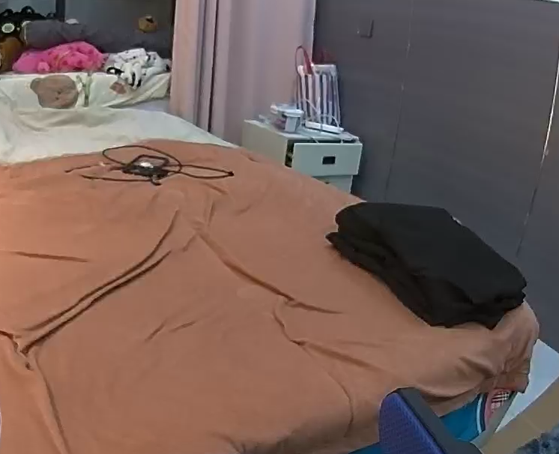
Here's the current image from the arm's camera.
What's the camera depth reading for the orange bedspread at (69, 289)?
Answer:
58 centimeters.
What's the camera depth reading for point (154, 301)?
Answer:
58 centimeters.
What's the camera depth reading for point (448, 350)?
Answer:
57 centimeters.
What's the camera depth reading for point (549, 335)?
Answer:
138 centimeters.
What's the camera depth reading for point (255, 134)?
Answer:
197 centimeters.
